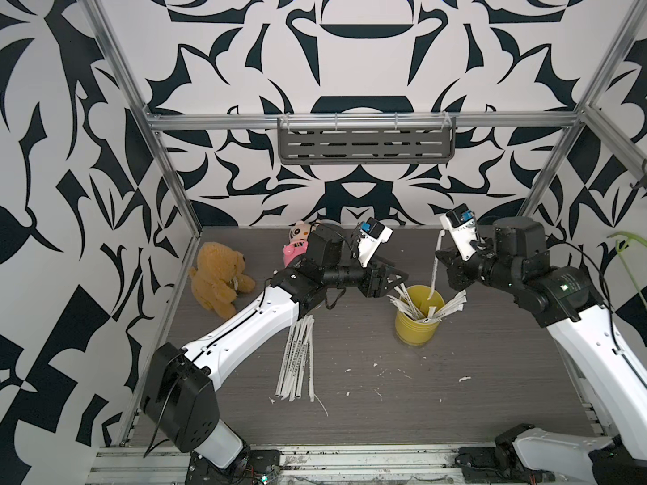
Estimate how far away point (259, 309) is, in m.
0.52
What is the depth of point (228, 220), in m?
1.24
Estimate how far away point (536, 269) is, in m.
0.50
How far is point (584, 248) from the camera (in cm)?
94.0
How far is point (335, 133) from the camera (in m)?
0.95
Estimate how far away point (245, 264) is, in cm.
94.4
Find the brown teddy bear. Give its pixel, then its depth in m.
(217, 276), 0.885 m
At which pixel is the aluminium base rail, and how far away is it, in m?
(375, 466), 0.771 m
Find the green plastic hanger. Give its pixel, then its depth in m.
(620, 245), 0.802 m
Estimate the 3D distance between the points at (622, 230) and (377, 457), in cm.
79.2
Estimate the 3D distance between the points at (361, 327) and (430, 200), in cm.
52.0
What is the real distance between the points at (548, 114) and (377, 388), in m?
0.88
